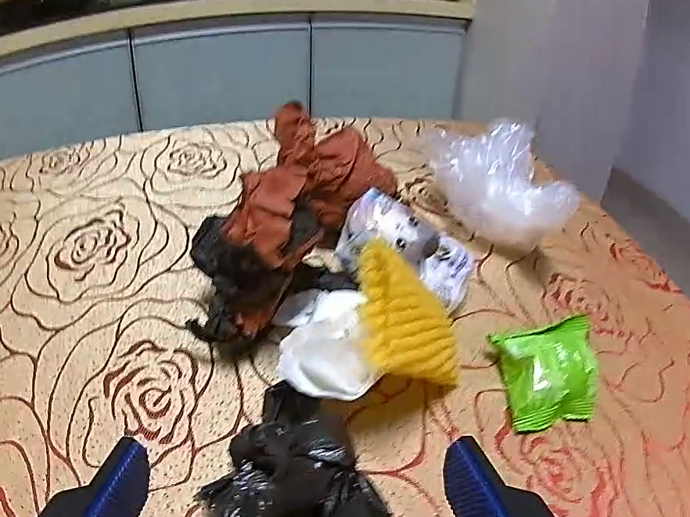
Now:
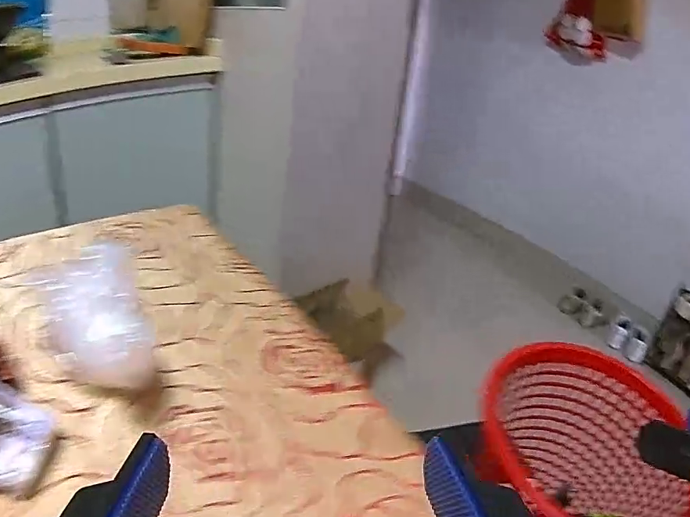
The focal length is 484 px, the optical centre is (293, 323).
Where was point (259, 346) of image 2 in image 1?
[605, 244]
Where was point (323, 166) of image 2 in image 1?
[566, 126]
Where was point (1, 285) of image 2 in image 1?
hidden
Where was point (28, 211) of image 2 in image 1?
hidden
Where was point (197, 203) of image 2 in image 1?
hidden
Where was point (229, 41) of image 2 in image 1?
out of view
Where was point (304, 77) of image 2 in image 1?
[561, 38]
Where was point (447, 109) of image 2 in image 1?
[654, 98]
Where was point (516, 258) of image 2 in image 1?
out of view
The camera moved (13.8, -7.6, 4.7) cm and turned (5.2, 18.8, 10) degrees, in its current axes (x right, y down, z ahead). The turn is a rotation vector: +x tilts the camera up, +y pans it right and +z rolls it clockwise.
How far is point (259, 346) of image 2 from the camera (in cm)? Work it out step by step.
In image 1: (605, 244)
Lens distortion: too large to triangulate
Depth by eye ~ 33.5 cm
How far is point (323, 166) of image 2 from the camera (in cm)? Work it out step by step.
In image 1: (566, 126)
Lens distortion: too large to triangulate
Depth by eye ~ 96.9 cm
